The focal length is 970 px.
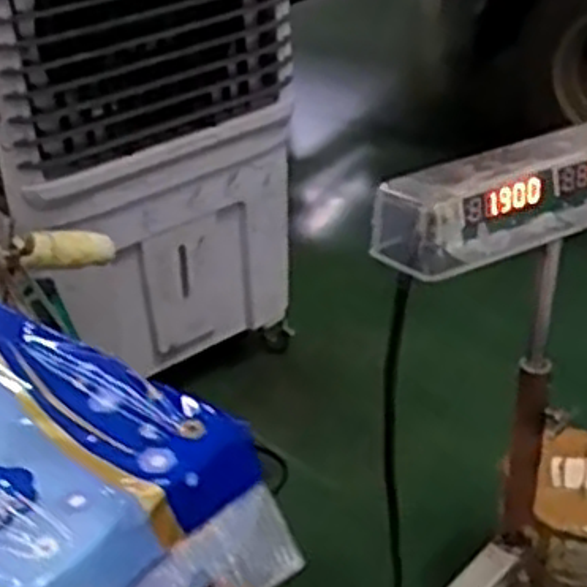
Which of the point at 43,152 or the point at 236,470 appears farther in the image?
the point at 43,152

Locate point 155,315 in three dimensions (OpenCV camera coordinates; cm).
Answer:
(-29.8, 4.8, 209.3)

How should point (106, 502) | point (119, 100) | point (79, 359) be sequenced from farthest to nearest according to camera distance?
point (119, 100)
point (79, 359)
point (106, 502)

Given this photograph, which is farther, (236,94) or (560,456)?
(236,94)

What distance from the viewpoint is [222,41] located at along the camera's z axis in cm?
207.5

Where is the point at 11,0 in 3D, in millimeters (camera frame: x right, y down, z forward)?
(-495, -514, 1699)

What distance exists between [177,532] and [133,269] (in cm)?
145.0

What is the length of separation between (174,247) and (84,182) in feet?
0.96

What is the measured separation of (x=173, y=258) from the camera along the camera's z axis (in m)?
2.10

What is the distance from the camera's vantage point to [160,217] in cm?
204.8

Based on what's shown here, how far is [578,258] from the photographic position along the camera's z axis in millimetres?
2691

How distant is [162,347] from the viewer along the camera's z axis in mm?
2166

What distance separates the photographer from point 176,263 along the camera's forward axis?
2.10 metres

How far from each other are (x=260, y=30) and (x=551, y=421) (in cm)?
150.1

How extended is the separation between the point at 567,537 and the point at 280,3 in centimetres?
126.6

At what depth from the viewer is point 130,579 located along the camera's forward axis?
1.921 ft

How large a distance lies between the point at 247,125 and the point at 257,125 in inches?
1.12

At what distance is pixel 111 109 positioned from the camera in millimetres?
1919

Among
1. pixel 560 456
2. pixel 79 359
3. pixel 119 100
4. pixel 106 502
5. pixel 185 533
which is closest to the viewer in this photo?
pixel 106 502

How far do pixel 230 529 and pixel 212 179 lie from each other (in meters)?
1.54

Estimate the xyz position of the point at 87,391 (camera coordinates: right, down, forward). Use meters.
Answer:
(-0.148, 0.071, 0.693)

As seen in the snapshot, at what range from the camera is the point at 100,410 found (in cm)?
66.5
